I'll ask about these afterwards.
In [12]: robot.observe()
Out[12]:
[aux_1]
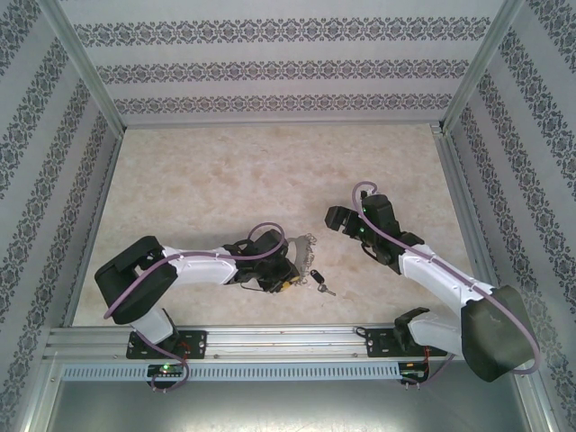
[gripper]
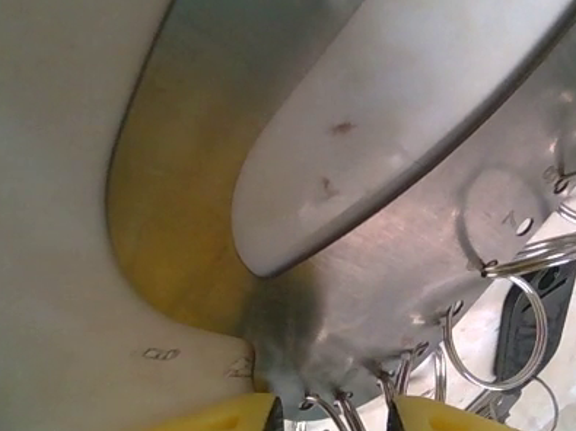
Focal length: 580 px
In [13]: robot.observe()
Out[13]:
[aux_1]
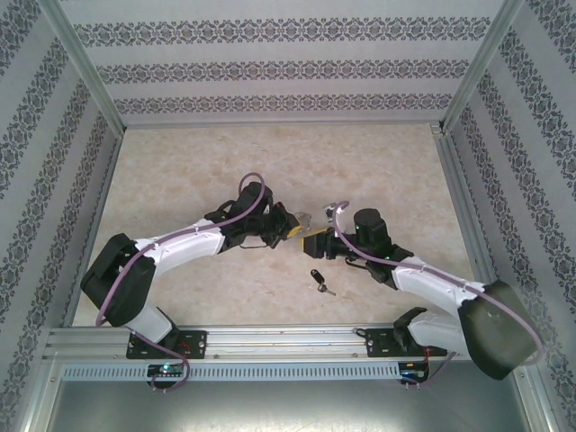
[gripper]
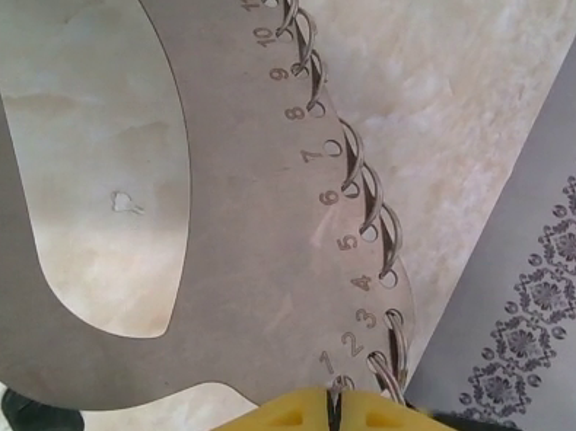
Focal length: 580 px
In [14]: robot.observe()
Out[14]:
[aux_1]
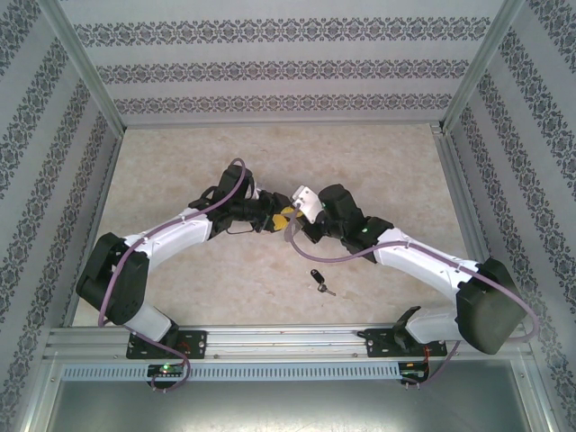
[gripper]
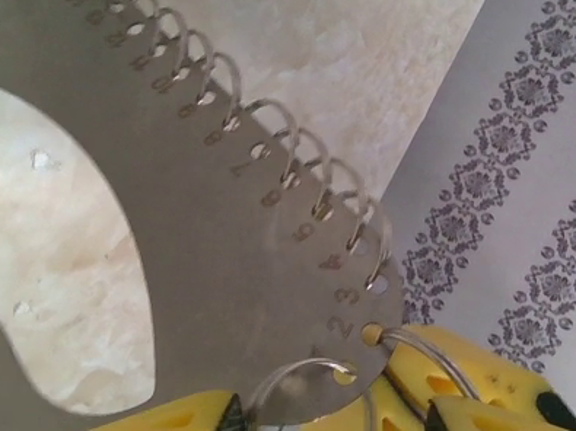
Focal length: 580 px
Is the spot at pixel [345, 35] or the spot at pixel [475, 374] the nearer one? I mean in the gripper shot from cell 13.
It looks like the spot at pixel [345, 35] is nearer.
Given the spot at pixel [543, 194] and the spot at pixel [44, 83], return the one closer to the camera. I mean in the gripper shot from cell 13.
The spot at pixel [44, 83] is nearer the lens.
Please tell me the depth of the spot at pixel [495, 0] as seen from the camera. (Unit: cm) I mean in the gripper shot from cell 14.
Around 63.9 cm.
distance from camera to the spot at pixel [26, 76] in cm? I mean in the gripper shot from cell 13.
About 15.7 cm.
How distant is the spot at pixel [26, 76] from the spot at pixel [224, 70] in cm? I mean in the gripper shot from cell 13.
About 5.2 cm.
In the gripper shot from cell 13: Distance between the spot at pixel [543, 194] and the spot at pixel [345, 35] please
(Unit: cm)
Around 44.7 cm, point to point.
